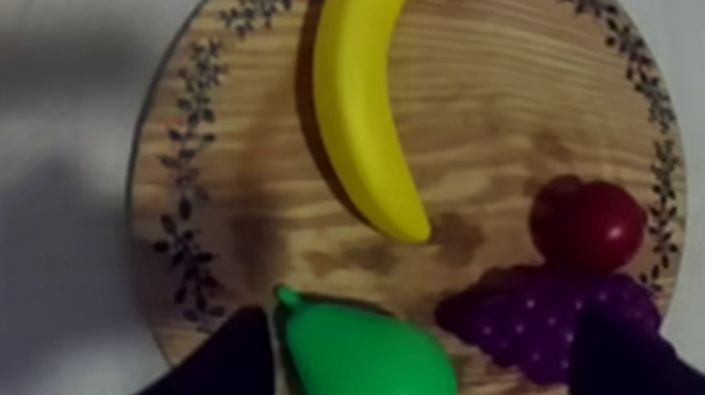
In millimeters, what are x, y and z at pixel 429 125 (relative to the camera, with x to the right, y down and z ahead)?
(40, -37, 323)

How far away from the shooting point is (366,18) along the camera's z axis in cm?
26.9

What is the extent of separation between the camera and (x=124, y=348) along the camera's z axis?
283mm

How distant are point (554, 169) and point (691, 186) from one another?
0.120 m

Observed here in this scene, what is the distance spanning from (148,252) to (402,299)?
0.130 m

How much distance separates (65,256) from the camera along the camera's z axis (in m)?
0.275

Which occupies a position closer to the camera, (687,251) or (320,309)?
(320,309)

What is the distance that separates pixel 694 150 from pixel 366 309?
0.829ft

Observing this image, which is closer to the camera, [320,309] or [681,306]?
[320,309]

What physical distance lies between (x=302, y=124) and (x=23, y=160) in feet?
0.453

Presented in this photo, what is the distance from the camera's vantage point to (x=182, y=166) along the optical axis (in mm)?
279

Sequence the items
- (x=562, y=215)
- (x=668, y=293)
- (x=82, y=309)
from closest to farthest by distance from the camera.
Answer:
(x=82, y=309) < (x=562, y=215) < (x=668, y=293)

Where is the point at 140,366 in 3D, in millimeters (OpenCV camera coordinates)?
(-104, 81, 285)

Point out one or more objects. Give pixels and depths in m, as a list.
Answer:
- pear [366, 381]: 0.258 m
- banana [358, 95]: 0.270 m
- board [195, 143]: 0.281 m

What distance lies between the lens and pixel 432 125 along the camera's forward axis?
0.323m

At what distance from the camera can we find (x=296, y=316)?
288mm

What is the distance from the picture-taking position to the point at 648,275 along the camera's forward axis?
14.13 inches

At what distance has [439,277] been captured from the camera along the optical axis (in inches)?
12.85
